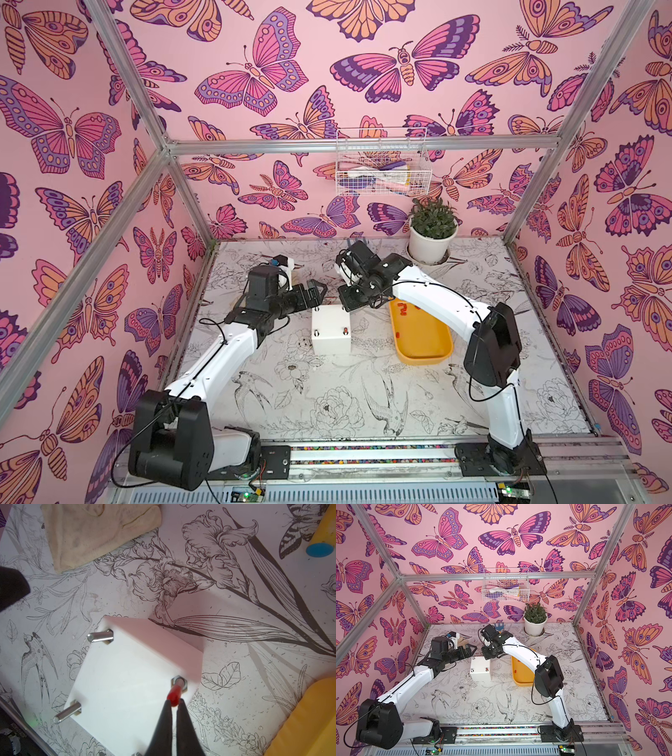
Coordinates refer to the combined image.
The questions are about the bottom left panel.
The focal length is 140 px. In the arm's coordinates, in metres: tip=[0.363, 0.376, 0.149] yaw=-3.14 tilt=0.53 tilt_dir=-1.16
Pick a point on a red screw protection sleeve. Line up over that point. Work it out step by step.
Red screw protection sleeve: at (174, 695)
Going straight down, the gripper lands at: (180, 693)
Offset right in the picture ≈ 0.000 m
Offset up in the picture ≈ 0.007 m
Picture right, in the arm's axes = (cos(yaw), sin(yaw)) = (cos(-3.14), sin(-3.14)) = (-1.000, -0.002)
Picture up, in the arm's axes = (-sin(yaw), cos(yaw)) = (0.002, -1.000)
Move = offset right × picture right + offset up × picture up = 0.000 × (-1.000, -0.002) + 0.007 × (0.002, -1.000) = (0.000, -0.007) m
New position = tip + move = (0.363, 0.376) + (0.000, -0.007) = (0.363, 0.369) m
Length of the move = √(0.000² + (-0.007)²) = 0.007 m
Lined up before moving (within 0.02 m)? 0.007 < 0.02, so yes
